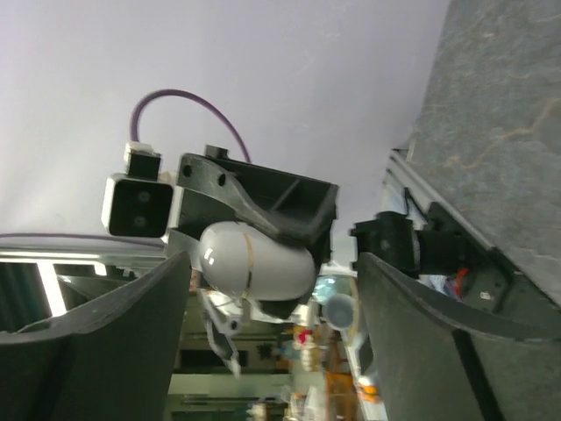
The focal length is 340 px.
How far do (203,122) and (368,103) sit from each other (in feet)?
1.083

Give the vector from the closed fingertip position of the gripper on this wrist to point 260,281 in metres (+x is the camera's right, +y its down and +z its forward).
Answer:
(-0.005, 0.006, -0.021)

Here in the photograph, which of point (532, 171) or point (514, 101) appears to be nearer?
point (532, 171)

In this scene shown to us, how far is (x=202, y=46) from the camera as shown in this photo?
613mm

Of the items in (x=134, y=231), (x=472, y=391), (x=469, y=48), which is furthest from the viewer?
(x=469, y=48)

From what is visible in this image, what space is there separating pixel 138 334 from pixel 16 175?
2.639 feet

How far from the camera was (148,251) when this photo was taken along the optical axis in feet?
2.616

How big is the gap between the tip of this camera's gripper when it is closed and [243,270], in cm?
2.5

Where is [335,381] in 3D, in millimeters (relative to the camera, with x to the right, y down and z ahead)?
(509, 1543, 3079)

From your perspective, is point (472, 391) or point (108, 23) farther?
point (108, 23)

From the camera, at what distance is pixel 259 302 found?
0.135m

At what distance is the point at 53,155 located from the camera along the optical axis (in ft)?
2.260

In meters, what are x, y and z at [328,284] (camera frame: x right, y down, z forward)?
(0.128, 0.191, 0.892)

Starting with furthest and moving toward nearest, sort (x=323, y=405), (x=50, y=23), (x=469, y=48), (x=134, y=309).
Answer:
(x=323, y=405) → (x=50, y=23) → (x=469, y=48) → (x=134, y=309)

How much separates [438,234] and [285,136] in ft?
1.204

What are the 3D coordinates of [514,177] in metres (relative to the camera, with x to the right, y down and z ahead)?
(0.270, -0.039, 0.389)

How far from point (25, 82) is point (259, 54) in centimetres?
43.0

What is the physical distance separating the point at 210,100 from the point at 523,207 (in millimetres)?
535

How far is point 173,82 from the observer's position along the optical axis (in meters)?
0.639

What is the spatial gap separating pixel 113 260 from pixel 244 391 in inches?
158.84

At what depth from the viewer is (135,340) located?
89 mm

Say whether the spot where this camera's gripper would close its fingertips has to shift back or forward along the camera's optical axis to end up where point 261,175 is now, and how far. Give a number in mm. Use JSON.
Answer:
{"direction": "forward", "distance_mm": 59}

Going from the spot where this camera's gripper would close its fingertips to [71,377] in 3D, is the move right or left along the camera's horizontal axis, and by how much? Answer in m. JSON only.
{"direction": "left", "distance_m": 0.036}

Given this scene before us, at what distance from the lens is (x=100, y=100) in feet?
2.112

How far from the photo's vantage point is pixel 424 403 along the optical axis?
0.271ft

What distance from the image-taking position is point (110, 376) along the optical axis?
0.250 feet

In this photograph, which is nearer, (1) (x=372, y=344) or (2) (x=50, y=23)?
(1) (x=372, y=344)
